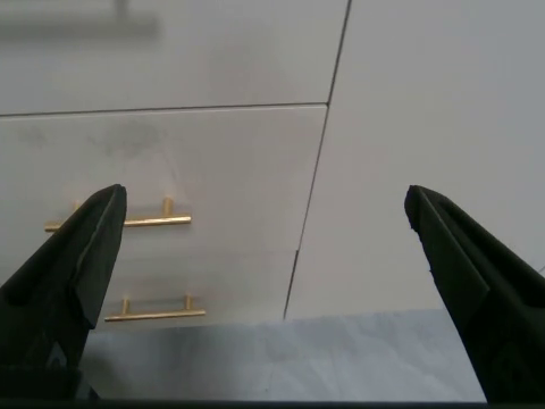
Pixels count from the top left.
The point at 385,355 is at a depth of 75.6 cm.
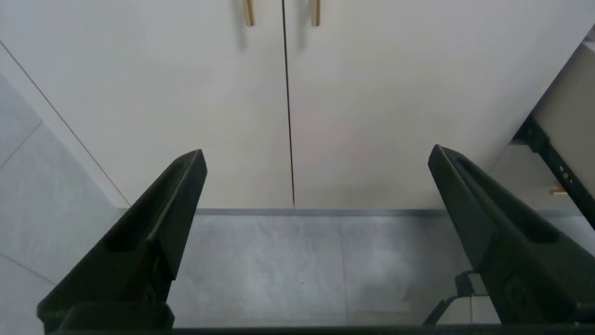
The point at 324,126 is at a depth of 56.7 cm.
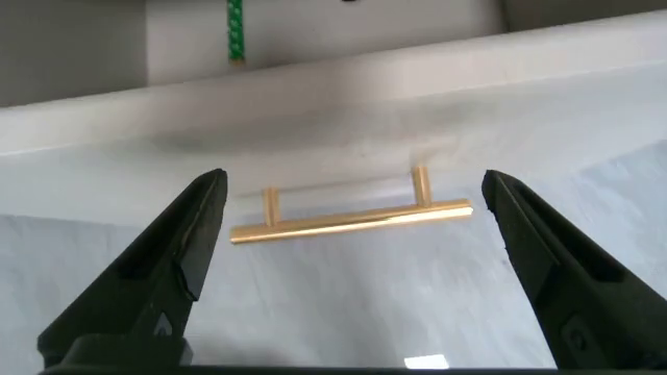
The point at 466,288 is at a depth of 57.6 cm.
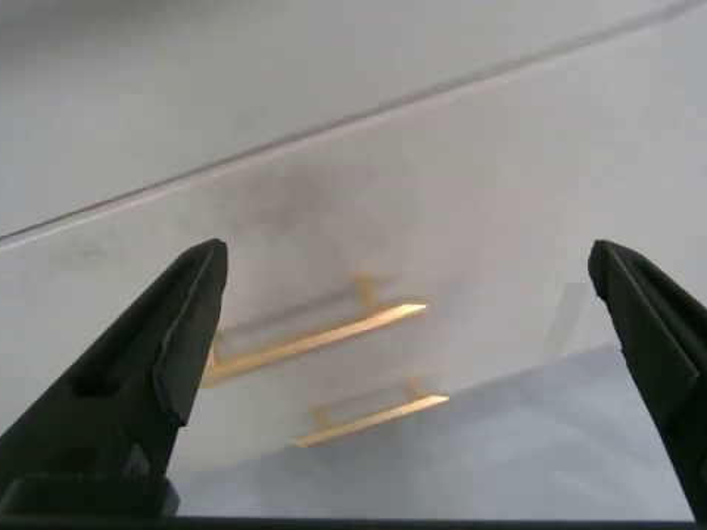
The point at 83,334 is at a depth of 32.7 cm.
